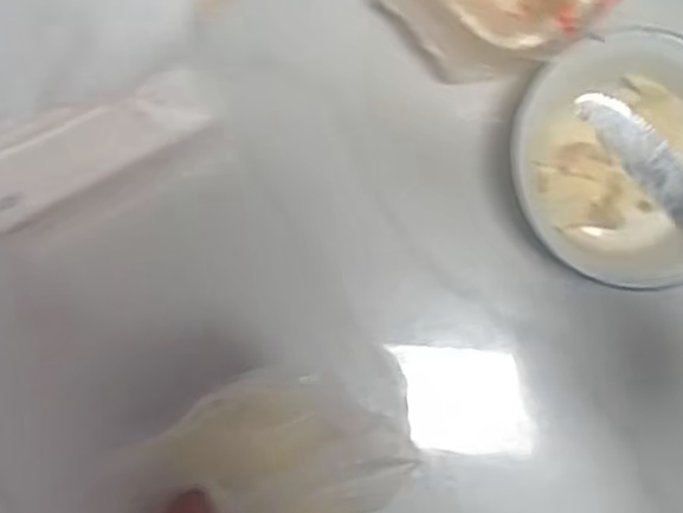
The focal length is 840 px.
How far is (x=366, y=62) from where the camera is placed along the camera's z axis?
2.074 ft

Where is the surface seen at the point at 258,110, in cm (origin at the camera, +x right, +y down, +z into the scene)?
(-5.8, -10.4, 62.5)

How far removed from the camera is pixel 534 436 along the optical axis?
624 mm

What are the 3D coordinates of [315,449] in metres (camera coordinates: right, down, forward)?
(-0.011, 0.085, 0.366)

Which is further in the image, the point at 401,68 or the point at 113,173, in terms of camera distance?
the point at 401,68

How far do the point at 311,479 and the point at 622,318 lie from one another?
345 mm

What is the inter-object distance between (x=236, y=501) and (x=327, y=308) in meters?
0.277

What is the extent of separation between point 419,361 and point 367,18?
10.09 inches

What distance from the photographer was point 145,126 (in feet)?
1.786

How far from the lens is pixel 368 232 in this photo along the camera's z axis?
62.3 cm

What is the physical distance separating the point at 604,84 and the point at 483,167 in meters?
0.103

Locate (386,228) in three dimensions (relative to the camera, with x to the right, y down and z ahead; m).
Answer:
(0.035, -0.020, 0.624)

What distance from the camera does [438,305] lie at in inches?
24.48

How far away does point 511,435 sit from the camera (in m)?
0.622

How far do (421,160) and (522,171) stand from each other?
0.087 m

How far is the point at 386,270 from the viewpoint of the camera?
0.621m

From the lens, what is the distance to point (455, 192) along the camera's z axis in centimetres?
62.3

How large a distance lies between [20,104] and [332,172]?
213 mm

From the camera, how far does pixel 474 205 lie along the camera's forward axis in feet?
2.042
